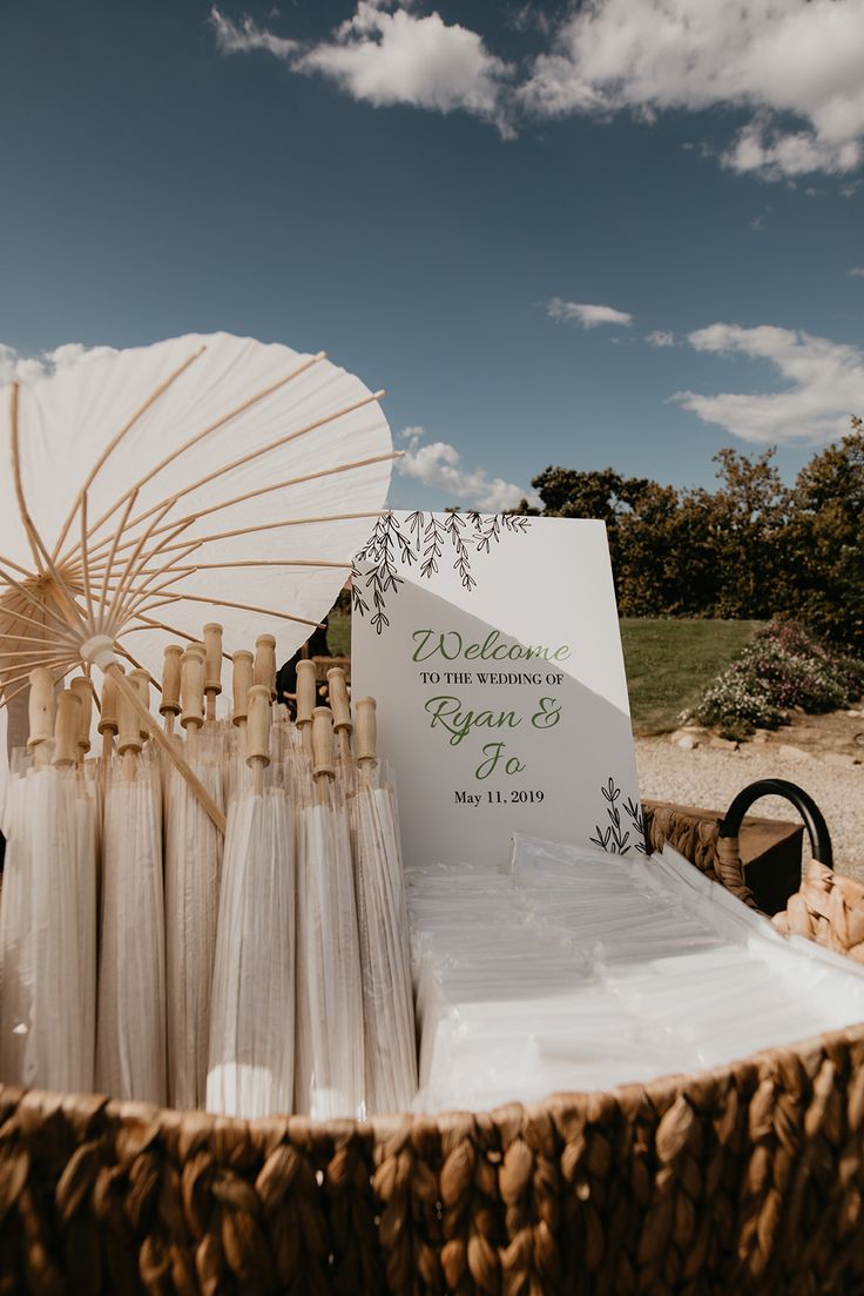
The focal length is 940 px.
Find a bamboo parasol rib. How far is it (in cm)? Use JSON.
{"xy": [263, 490], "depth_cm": 106.7}
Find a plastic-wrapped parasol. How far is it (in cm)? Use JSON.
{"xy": [252, 941], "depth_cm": 77.6}
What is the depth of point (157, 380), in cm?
99.2
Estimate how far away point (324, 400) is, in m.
1.100
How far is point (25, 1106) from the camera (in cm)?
49.8
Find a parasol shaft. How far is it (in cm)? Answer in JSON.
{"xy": [167, 747], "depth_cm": 84.2}
